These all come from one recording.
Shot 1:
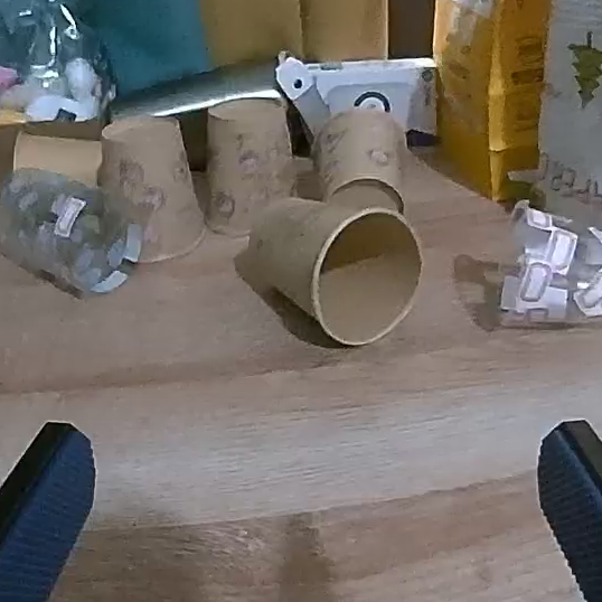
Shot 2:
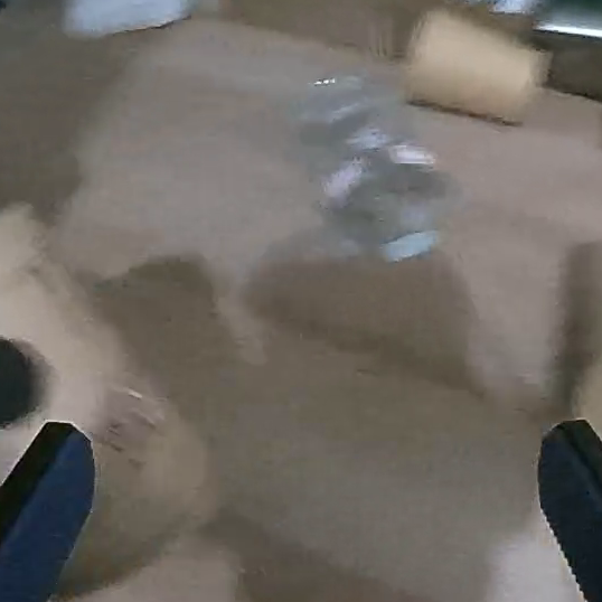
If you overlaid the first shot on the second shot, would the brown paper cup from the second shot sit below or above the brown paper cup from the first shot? above
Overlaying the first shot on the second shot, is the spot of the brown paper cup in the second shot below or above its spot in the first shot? above
